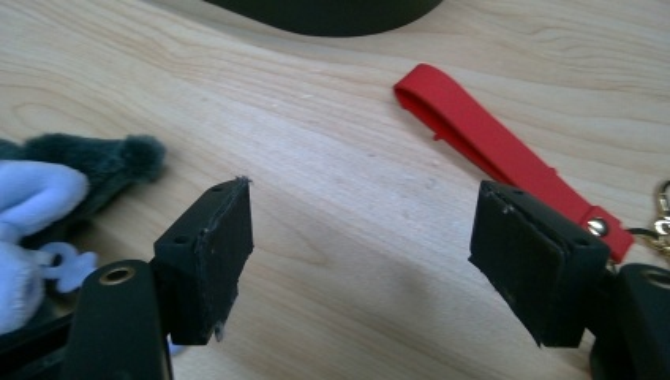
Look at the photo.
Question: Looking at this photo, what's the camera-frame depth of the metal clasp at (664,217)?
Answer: Roughly 13.7cm from the viewpoint.

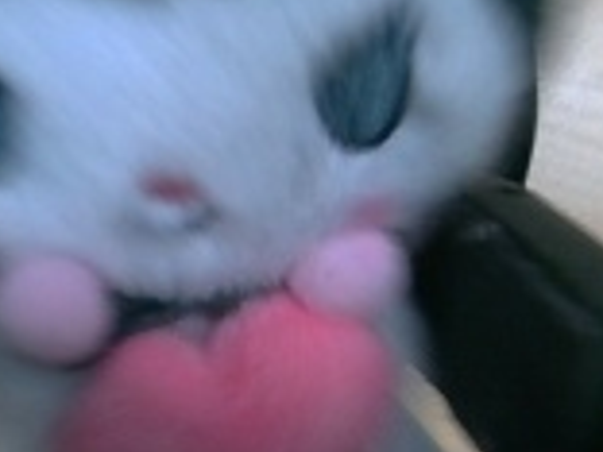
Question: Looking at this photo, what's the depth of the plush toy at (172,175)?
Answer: Roughly 7.4cm from the viewpoint.

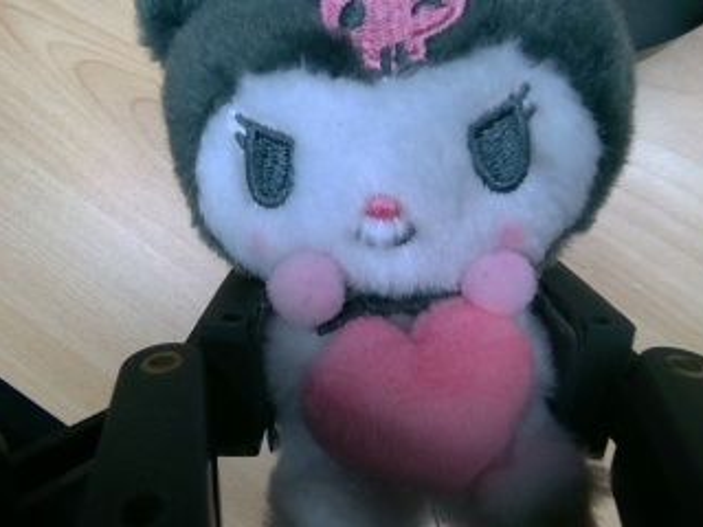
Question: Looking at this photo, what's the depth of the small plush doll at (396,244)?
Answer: Roughly 6.7cm from the viewpoint.

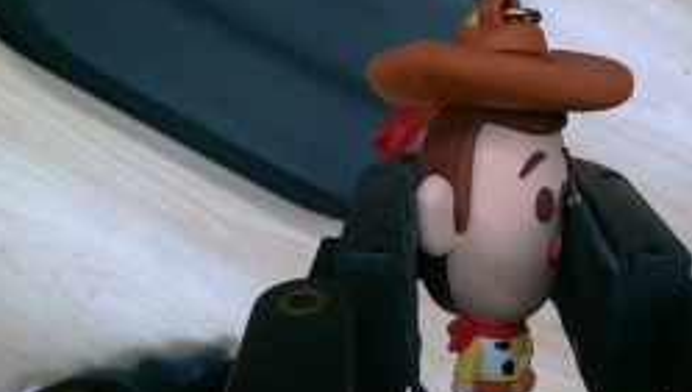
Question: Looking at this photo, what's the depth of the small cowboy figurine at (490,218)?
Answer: Roughly 8.8cm from the viewpoint.

